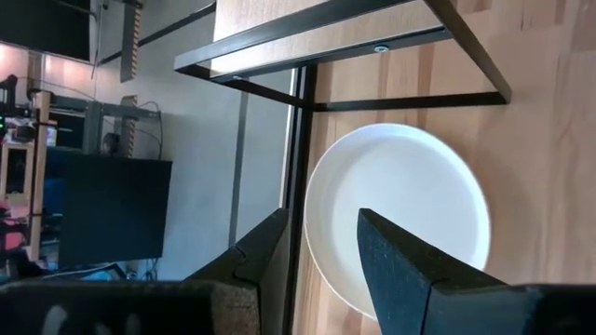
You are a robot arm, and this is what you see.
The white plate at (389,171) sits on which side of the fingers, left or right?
Right
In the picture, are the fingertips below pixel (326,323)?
No
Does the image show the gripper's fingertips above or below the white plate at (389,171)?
Below
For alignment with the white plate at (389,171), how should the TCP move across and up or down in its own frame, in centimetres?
Right: 7.9 centimetres; down: 5.0 centimetres
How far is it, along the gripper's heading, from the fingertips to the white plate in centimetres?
Approx. 18.8 centimetres
